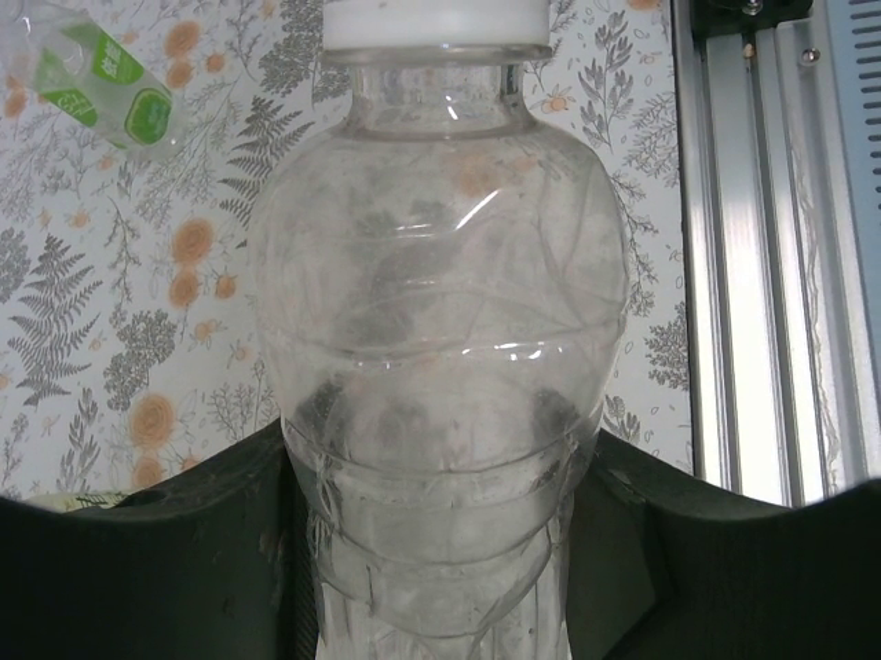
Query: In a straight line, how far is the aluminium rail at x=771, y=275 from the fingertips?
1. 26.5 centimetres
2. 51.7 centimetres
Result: 1
